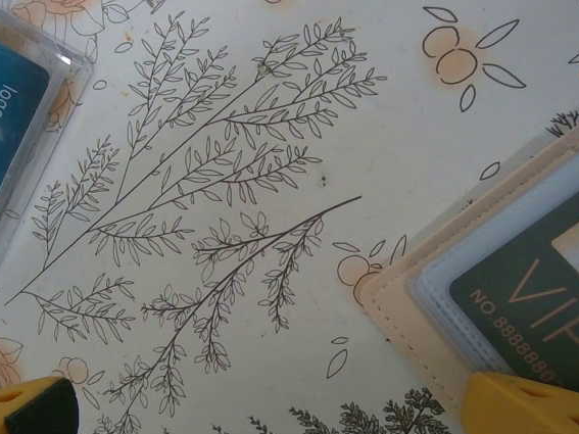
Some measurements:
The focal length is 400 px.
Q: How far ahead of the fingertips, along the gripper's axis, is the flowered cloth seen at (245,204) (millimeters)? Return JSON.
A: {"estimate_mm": 45}
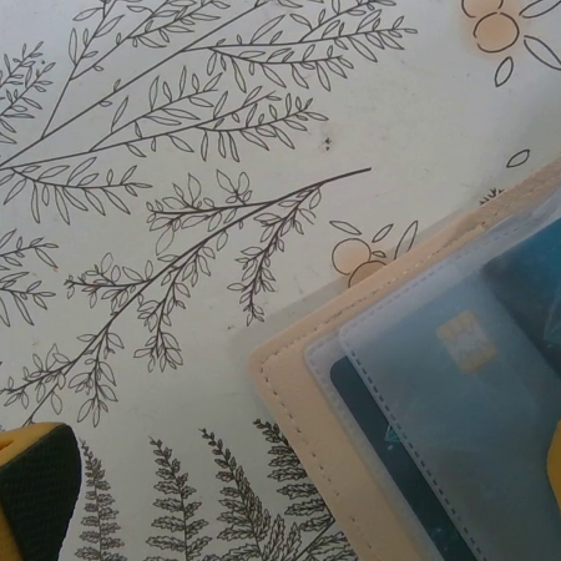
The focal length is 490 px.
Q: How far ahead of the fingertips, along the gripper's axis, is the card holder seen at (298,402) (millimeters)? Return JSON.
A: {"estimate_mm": 16}
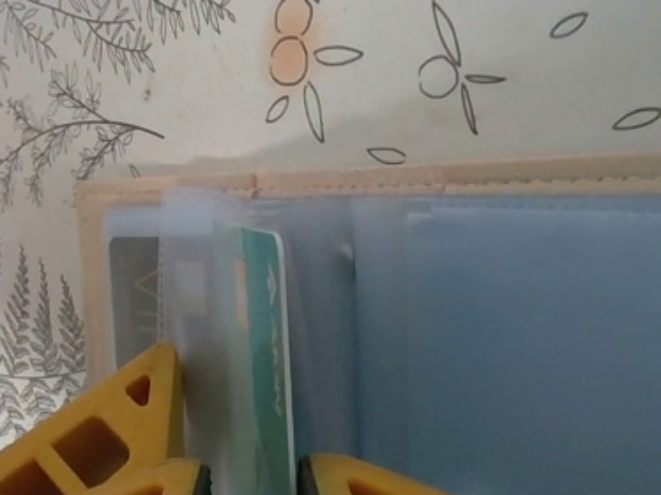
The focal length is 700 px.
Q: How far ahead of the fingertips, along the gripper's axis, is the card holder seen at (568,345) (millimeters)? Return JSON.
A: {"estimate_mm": 10}
